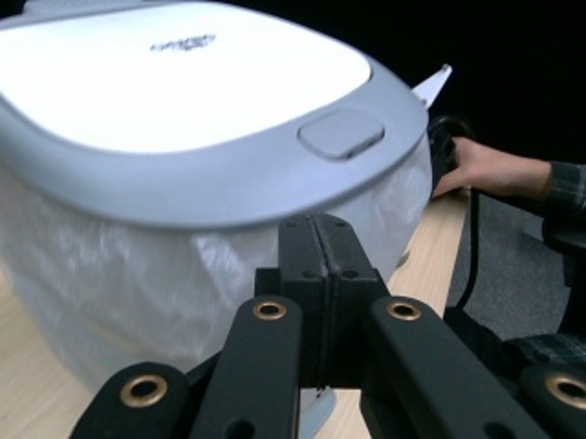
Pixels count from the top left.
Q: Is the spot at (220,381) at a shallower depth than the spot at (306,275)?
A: yep
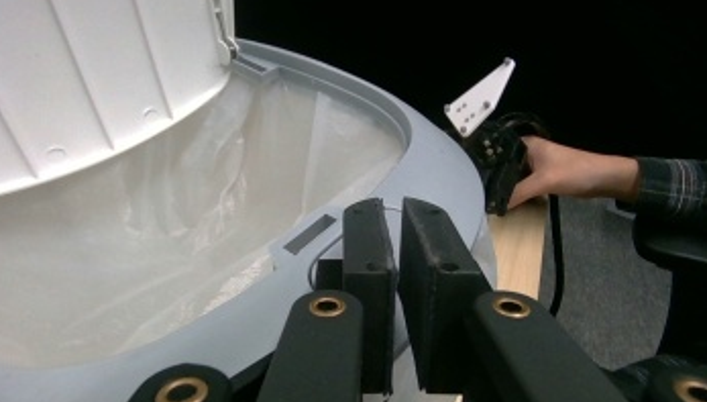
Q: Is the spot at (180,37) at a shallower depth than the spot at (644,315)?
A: yep
